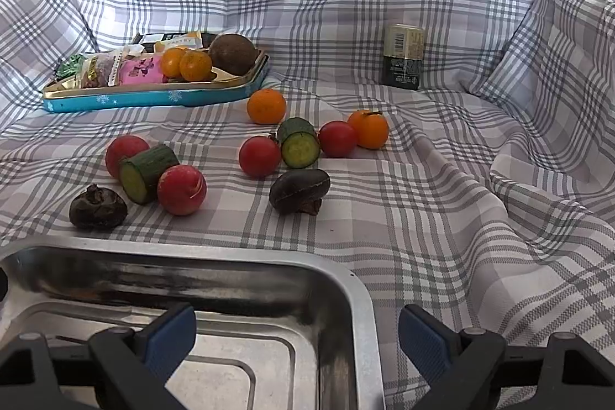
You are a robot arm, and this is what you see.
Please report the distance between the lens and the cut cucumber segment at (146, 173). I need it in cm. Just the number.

28.9

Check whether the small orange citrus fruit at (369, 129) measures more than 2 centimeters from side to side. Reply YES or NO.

YES

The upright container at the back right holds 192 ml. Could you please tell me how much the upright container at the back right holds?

It holds 192 ml.

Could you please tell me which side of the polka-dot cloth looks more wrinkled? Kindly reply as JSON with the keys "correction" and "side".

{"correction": "The cloth is plaid, not polka-dot.", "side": "right"}

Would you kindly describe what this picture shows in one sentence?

Red and orange round items, cut green pieces and dark brown items lie on a checked cloth, with a metal tray and gripper jaws in front and a tray of packets behind.

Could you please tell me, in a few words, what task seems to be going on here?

Possibly picking up or sorting produce

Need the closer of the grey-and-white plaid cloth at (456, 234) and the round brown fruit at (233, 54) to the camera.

grey-and-white plaid cloth

